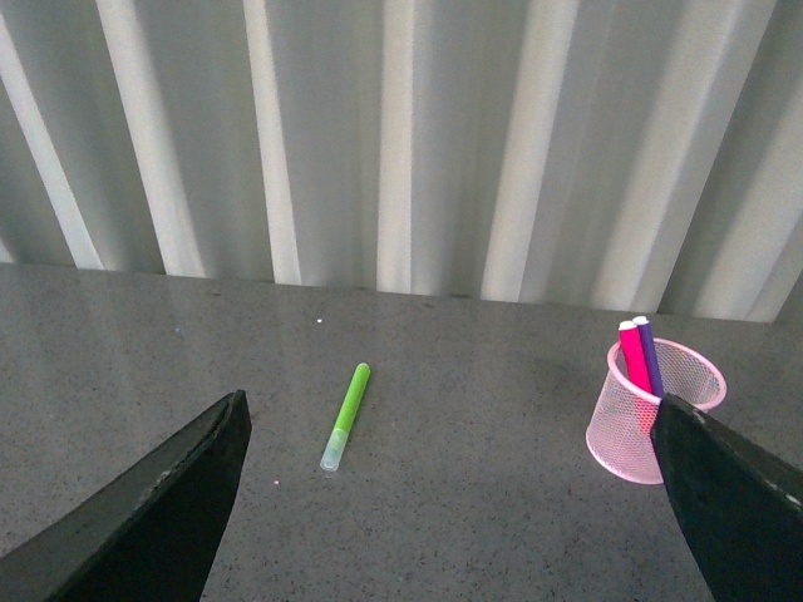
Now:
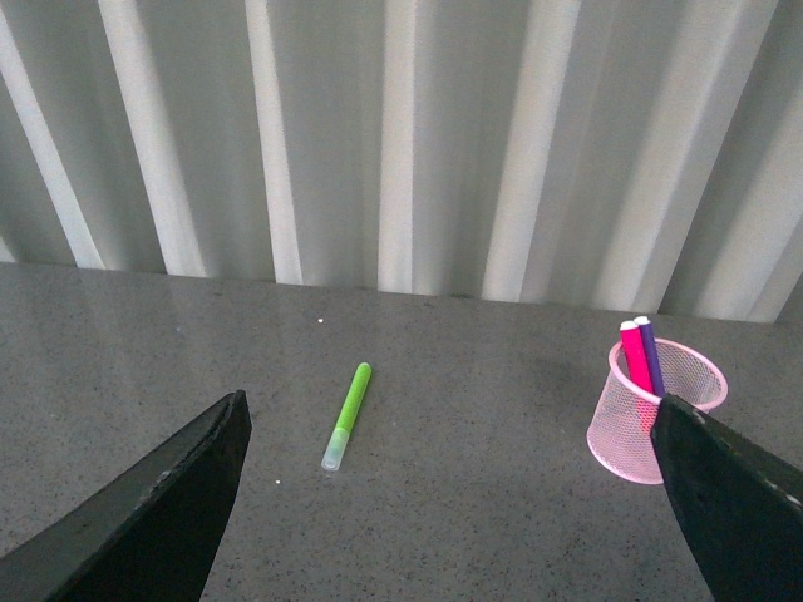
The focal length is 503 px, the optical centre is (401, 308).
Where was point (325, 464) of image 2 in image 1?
[324, 465]
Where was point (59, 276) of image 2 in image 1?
[58, 277]
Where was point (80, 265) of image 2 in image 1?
[79, 266]
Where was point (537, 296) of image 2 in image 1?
[536, 296]
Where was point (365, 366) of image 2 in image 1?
[364, 367]
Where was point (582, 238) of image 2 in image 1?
[581, 238]
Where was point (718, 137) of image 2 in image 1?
[716, 137]
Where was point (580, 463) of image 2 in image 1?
[579, 463]
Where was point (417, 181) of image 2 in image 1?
[415, 181]
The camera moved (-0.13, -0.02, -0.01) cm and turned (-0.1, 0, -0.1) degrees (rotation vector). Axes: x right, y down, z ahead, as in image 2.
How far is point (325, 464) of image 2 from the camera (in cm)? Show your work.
Same point in image 1: (324, 465)
Lens distortion: small
Corrected for the turn = (324, 465) rotated by (0.1, 0, 0.1) degrees = (324, 464)
Disparity in x = 324 - 325 = -1 px, too small to triangulate
Depth by eye ≈ 42.9 cm
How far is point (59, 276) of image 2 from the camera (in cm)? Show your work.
Same point in image 1: (58, 277)
Lens distortion: small
Corrected for the turn = (58, 277) rotated by (0.1, 0, 0.1) degrees = (58, 276)
Disparity in x = 58 - 59 = -1 px, too small to triangulate
Depth by eye ≈ 69.8 cm
